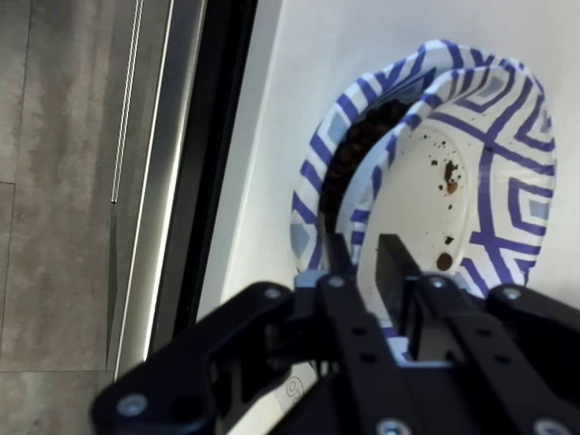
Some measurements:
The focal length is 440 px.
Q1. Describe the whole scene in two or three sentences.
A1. Two white bowls with blue geometric patterns sit on a white surface, one tilted inside the other, with dark crumbly bits in both. A black gripper reaches in from the bottom of the view. On the left, past a dark strip and a shiny metallic edge, there is a greyish-brown surface that looks like floor planks.

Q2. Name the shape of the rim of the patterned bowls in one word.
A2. Oval

Q3. Could you estimate how far the point at (x=422, y=187) is from the camera?
A3. approximately 25.0 cm

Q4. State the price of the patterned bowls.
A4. Can't tell from the photo.

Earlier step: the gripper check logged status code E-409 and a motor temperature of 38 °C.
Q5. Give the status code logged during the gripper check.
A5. E-409

